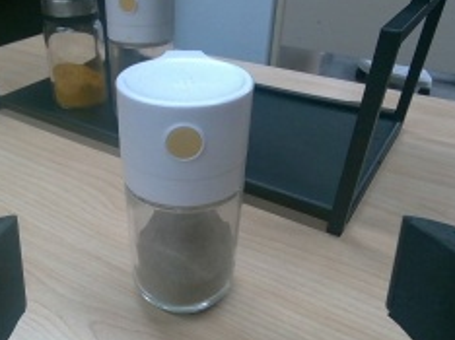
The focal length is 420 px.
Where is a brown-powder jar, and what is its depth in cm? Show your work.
Location: (183, 183)
Opposite edges: (125, 182), (244, 182)
Size in the image = 244 - 125 = 119 px
Actual size ≈ 6.1 cm
Depth = focal length · actual size / size in the image = 420 · 6.1 / 119 = 21.5 cm
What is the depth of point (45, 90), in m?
0.549
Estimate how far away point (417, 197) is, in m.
0.362
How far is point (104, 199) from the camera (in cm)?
36.5
